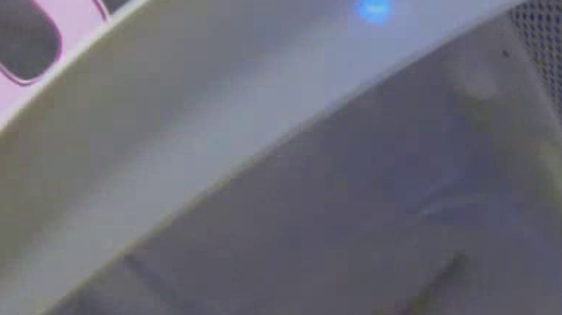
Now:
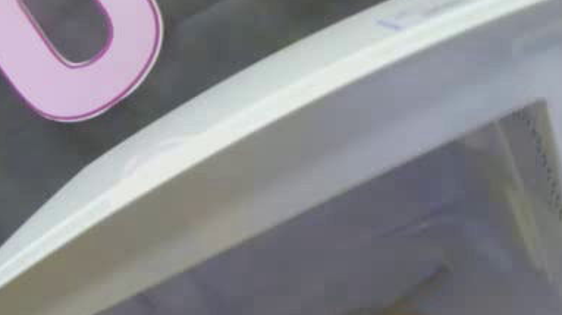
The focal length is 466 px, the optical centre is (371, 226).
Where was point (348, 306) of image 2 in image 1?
out of view
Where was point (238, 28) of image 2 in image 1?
hidden
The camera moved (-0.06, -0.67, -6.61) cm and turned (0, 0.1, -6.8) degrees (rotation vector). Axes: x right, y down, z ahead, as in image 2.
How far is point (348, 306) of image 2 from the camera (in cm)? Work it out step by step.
Match in image 1: out of view, so can't triangulate
Depth by eye ~ 35.9 cm
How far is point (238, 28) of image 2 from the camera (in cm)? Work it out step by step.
Match in image 1: hidden, so can't triangulate
Depth by eye ~ 47.7 cm
